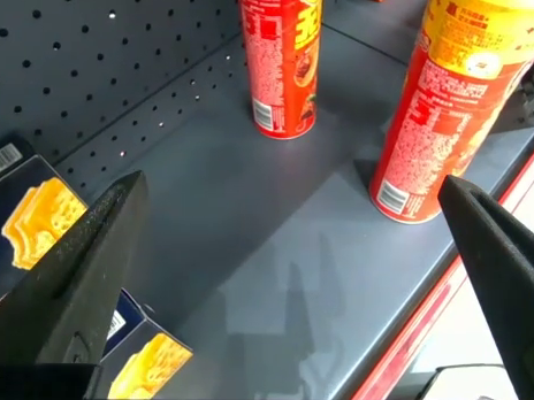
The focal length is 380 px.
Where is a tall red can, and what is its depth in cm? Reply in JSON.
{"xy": [282, 17], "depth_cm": 28.0}
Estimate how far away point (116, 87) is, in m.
0.33
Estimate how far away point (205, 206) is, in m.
0.36
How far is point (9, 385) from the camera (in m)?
0.06
